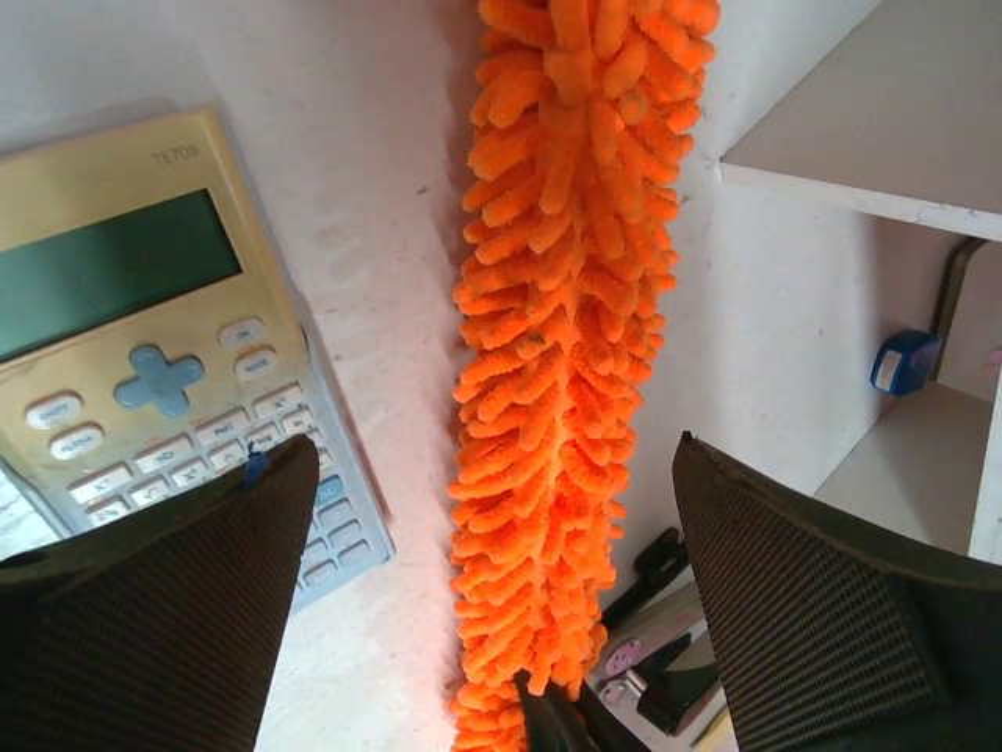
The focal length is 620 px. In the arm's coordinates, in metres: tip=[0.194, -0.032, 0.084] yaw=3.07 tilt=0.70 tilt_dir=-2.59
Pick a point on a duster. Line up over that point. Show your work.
Duster: at (564, 359)
Going straight down, the gripper lands at: (367, 340)
Gap right in the image: about 0.040 m
Gap up in the image: about 0.004 m
Image right, in the arm's axes = (cos(yaw), sin(yaw)) = (cos(3.07), sin(3.07)) = (-0.997, 0.072)
Image up, in the arm's axes = (-sin(yaw), cos(yaw)) = (-0.072, -0.997)
Move = gap right * image right + gap up * image up = 0.040 * (-0.997, 0.072) + 0.004 * (-0.072, -0.997) = (-0.040, -0.001) m
New position = tip + move = (0.194, -0.032) + (-0.040, -0.001) = (0.154, -0.033) m
Length of the move = sqrt((-0.040)^2 + (-0.001)^2) = 0.040 m
Lined up before the move (within 0.02 m)? 0.040 >= 0.02, so no
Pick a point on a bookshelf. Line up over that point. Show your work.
Bookshelf: at (877, 110)
Going straight down, the gripper lands at: (367, 340)
Gap right in the image: about 0.201 m
Gap up in the image: about 0.066 m
Image right, in the arm's axes = (cos(yaw), sin(yaw)) = (cos(3.07), sin(3.07)) = (-0.997, 0.072)
Image up, in the arm's axes = (-sin(yaw), cos(yaw)) = (-0.072, -0.997)
Move = gap right * image right + gap up * image up = 0.201 * (-0.997, 0.072) + 0.066 * (-0.072, -0.997) = (-0.205, -0.051) m
New position = tip + move = (0.194, -0.032) + (-0.205, -0.051) = (-0.011, -0.083) m
Length of the move = sqrt((-0.205)^2 + (-0.051)^2) = 0.211 m
Lined up before the move (within 0.02 m)? 0.211 >= 0.02, so no
